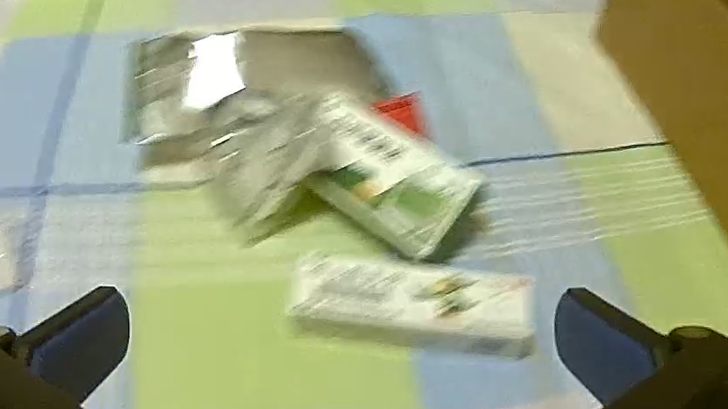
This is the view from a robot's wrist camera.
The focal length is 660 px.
**Which way, up or down in the image, would the green-and-white box at pixel (400, 184) have to slide to end up at the silver foil pouch?**
up

**The silver foil pouch at pixel (251, 79) needs to end up where the flat white box at pixel (413, 304) is; how far left/right, up/down and forward/back should it go by the camera's axes? Use centimeters.**
right 9.5; down 12.3; back 8.9

**Is the flat white box at pixel (413, 304) too wide for the jaws at an opening of 8 centimetres? True or false?**
false

**Where is the green-and-white box at pixel (400, 184) relative to the silver foil pouch in the image, left or right?**
right

